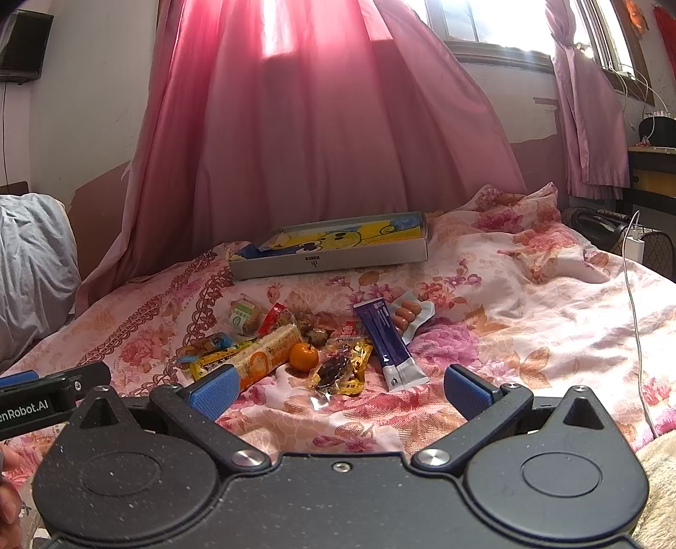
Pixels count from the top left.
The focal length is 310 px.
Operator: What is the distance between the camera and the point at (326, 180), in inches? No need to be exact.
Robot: ~32 in
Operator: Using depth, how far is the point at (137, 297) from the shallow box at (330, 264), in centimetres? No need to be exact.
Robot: ~46 cm
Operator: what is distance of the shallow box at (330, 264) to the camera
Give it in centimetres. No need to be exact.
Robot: ~51 cm
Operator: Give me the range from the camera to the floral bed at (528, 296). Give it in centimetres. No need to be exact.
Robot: ~42 cm
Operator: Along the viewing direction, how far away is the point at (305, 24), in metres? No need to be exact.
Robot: ~0.61 m
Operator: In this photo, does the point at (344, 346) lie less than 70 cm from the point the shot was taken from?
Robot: Yes
